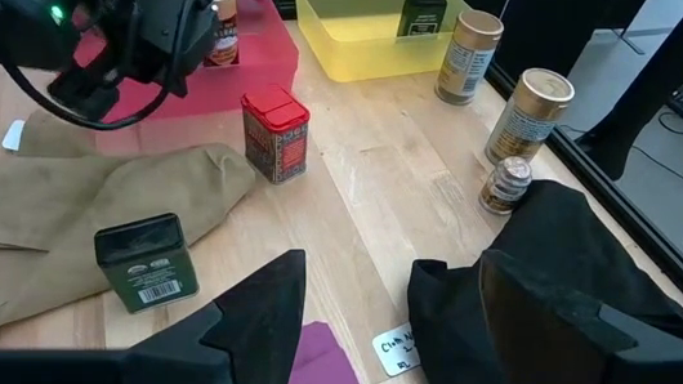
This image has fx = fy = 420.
Given the white card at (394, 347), is the tan cylinder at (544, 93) down or up from it in the picture? Answer: up
Which way must the red box at (277, 117) move to reach the tan cylinder, left or right? Answer: right
If the tan cylinder stays put, which way does the white card go to reach it, right or left? Answer: right
Toward the white card in the image: is the red box at (277, 117) moved up or down? Answer: down
